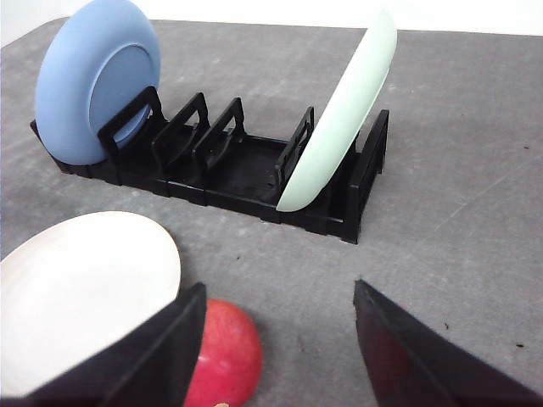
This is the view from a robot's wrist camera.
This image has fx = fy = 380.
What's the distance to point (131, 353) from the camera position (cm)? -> 8 centimeters
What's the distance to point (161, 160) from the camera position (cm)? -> 42 centimeters
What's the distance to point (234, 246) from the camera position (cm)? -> 39 centimeters
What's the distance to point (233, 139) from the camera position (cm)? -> 48 centimeters
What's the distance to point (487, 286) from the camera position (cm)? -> 33 centimeters
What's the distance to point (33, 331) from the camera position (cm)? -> 35 centimeters
